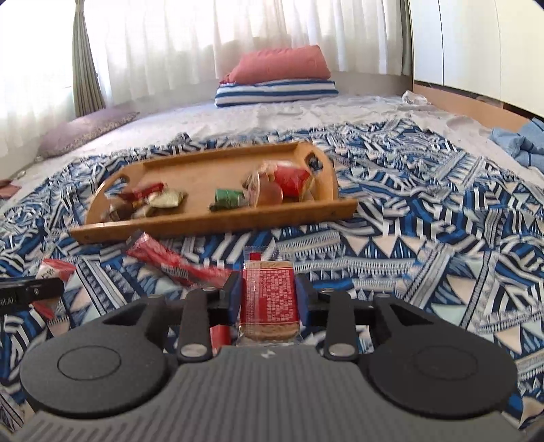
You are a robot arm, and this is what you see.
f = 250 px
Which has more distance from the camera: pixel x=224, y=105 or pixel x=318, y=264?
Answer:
Pixel x=224, y=105 lies farther out.
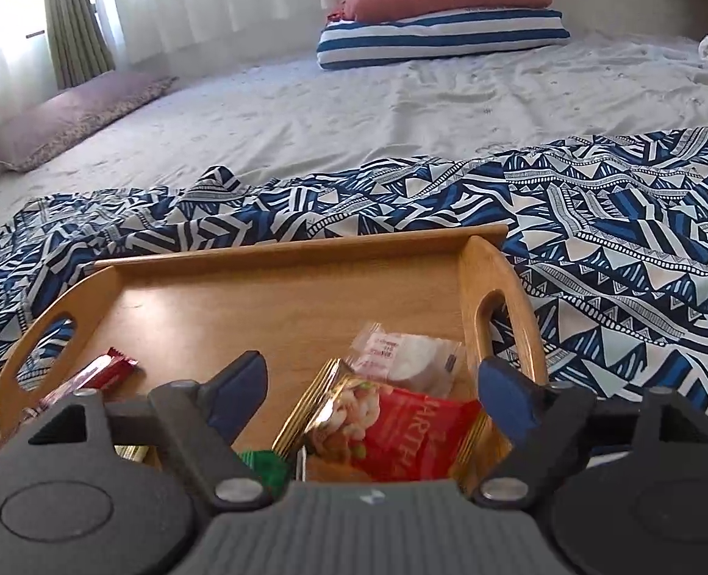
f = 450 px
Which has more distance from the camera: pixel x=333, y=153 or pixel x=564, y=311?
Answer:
Pixel x=333, y=153 lies farther out.
